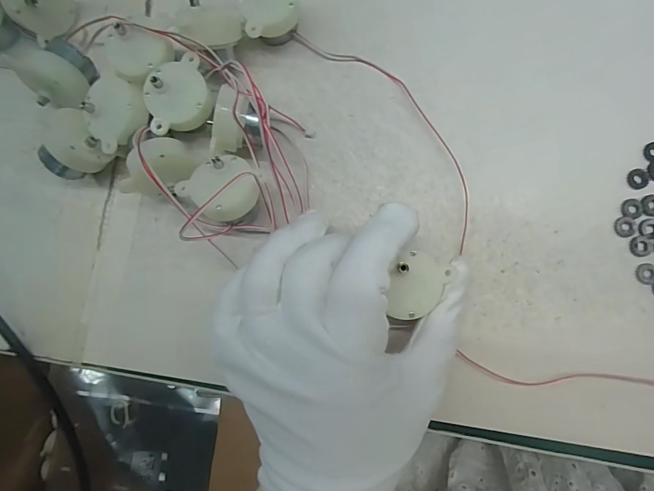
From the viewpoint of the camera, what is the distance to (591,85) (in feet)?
0.689

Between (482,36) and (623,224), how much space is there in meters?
0.127

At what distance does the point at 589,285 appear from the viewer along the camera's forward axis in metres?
0.200

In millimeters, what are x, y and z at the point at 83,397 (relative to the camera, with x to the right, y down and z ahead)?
(-337, 211, 565)

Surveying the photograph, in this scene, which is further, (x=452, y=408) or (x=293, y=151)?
(x=293, y=151)

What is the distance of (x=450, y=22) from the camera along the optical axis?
0.222 metres

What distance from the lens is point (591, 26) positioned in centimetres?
21.4

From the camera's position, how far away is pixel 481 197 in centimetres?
21.0

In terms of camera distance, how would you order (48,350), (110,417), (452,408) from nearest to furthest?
(452,408) < (48,350) < (110,417)

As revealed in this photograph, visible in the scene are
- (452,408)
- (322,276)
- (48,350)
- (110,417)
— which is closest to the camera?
(322,276)

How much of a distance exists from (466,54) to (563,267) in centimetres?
12.8

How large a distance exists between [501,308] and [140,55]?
0.227 m

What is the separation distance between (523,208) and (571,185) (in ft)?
0.091

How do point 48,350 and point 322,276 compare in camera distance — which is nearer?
point 322,276

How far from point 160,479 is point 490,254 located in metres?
0.542

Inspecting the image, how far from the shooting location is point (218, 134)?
0.651ft

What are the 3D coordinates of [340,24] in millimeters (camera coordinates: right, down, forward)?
(8, -126, 226)

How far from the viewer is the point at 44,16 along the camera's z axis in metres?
0.224

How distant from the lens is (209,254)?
21.8cm

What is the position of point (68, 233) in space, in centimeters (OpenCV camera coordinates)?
(-14.3, -0.7, 22.6)

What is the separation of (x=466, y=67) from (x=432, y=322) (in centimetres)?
14.4

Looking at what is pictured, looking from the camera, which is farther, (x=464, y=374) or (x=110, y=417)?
(x=110, y=417)

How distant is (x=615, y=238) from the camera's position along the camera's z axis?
0.202 m
